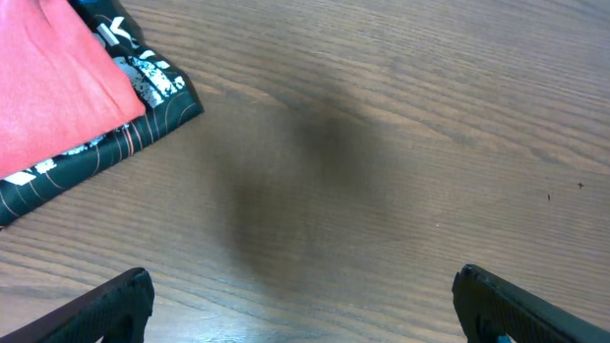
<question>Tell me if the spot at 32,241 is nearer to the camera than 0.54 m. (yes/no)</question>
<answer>yes</answer>
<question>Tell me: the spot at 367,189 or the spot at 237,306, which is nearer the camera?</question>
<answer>the spot at 237,306</answer>
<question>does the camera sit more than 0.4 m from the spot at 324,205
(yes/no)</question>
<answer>no</answer>
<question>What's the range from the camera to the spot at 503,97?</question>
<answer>0.326 m</answer>
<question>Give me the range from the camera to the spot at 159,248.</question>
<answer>0.246 m</answer>
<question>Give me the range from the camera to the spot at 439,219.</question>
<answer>0.278 m</answer>
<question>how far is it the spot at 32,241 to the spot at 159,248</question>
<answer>0.093 m</answer>
